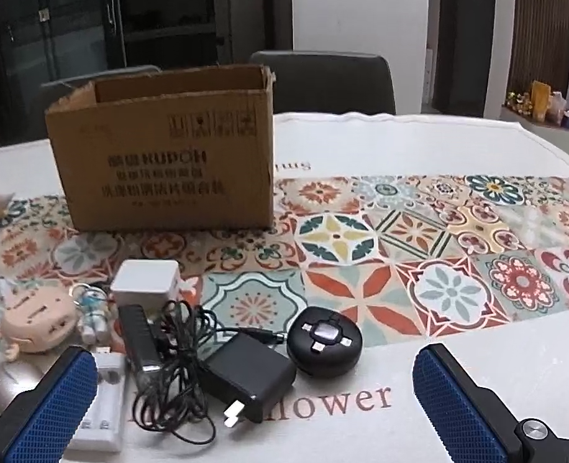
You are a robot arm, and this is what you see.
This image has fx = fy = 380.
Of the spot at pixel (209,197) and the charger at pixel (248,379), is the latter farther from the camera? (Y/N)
N
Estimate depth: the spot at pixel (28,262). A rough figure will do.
Approximately 35 centimeters
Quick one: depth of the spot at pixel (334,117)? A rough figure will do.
Approximately 74 centimeters
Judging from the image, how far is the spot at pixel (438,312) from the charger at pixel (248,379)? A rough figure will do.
Approximately 18 centimeters
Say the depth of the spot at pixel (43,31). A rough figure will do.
Approximately 130 centimeters
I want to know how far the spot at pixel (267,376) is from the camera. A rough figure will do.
Approximately 22 centimeters
